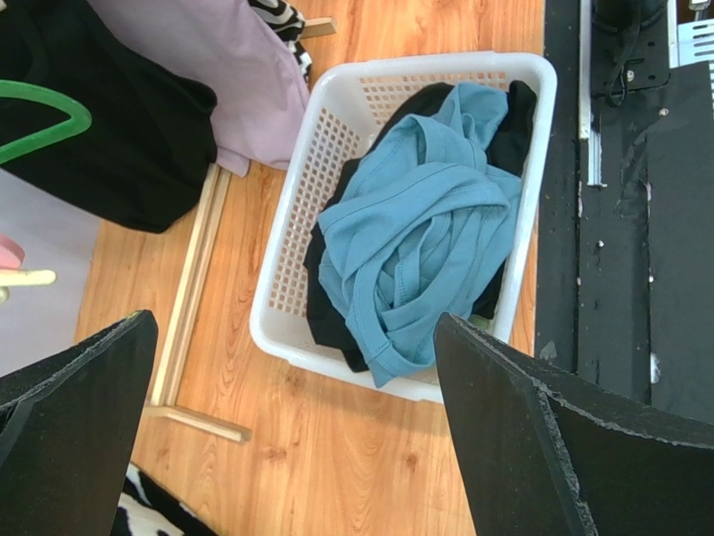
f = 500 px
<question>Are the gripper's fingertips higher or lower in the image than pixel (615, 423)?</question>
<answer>higher</answer>
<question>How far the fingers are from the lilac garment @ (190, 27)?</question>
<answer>approx. 37.9 cm</answer>
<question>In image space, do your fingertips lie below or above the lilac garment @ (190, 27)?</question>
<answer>below</answer>
